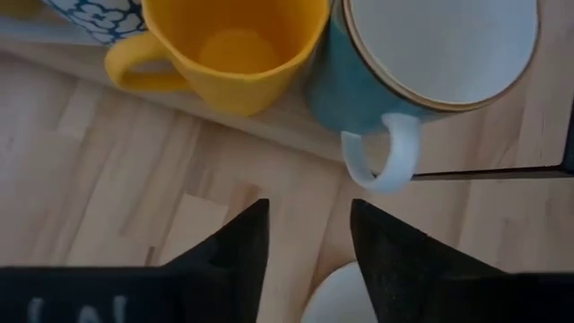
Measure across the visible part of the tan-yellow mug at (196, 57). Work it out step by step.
Actual size ≈ 9.9 cm
Endpoints: (106, 57), (308, 57)
Apparent size = 308 - 106 = 202 px
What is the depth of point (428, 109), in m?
0.12
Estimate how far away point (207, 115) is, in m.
0.23
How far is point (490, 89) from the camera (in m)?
0.13
